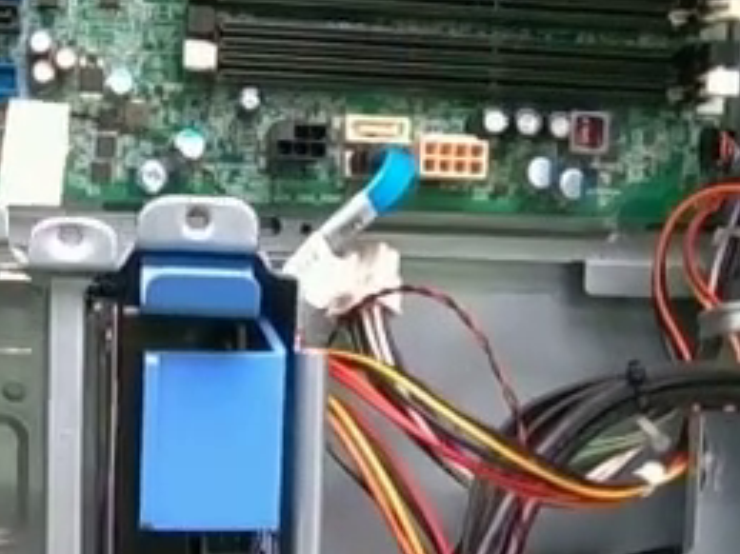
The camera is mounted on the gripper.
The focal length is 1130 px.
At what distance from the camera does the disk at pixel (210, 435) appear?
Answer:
16.0 cm.
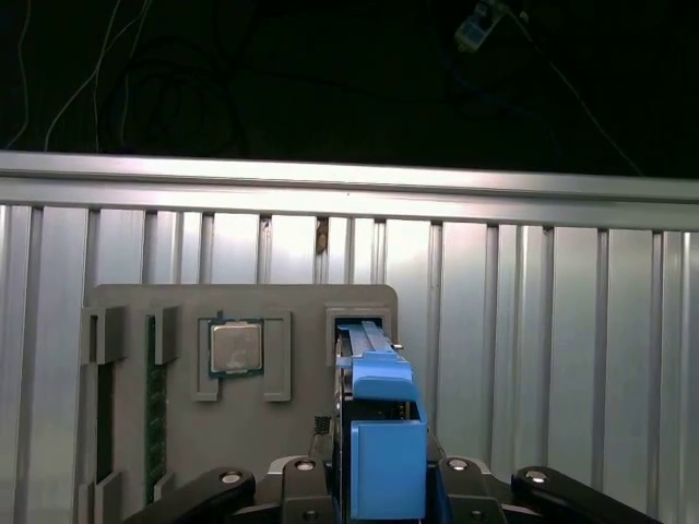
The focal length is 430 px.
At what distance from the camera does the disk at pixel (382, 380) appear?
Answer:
12.2 cm.
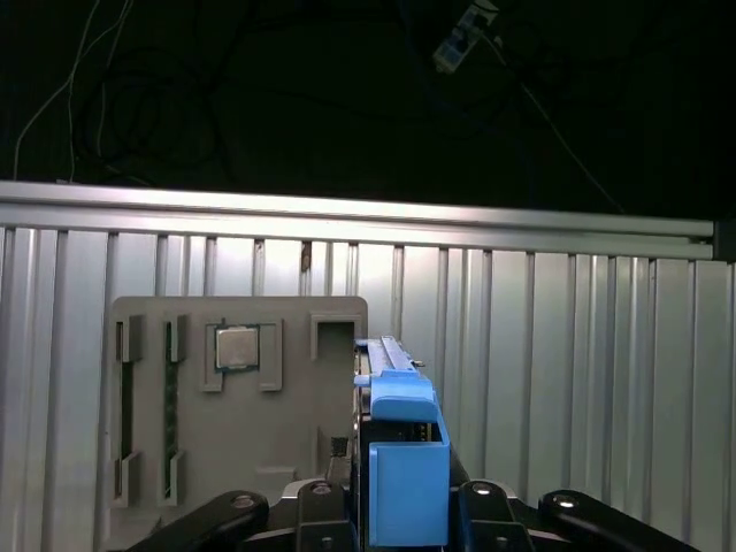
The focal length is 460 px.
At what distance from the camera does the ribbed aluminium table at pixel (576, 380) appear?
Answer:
41.2 cm.
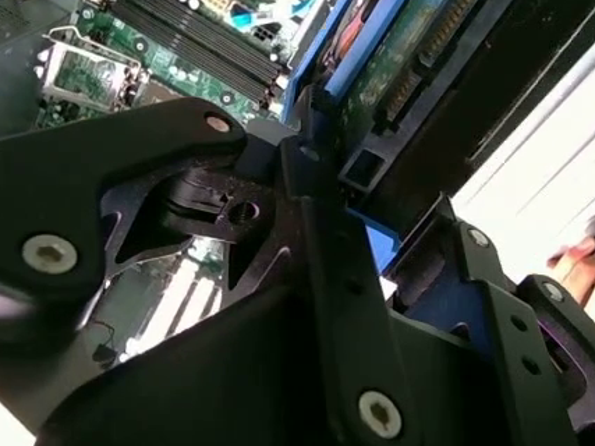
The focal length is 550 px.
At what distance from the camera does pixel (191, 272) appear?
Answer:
51.3 cm.
